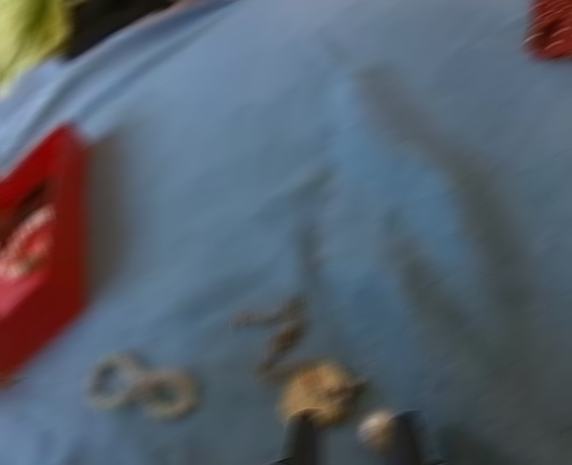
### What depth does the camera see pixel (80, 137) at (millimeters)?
About 431 mm.

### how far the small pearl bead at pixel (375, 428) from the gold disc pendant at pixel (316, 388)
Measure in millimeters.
About 28 mm.

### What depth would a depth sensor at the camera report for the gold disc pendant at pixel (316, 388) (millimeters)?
About 156 mm.

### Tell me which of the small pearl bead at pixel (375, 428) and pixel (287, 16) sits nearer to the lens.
The small pearl bead at pixel (375, 428).

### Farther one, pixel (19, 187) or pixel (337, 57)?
Pixel (19, 187).

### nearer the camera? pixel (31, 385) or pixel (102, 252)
Pixel (31, 385).

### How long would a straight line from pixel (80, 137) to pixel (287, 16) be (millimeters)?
About 221 mm.

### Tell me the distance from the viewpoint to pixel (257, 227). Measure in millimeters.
About 226 mm.

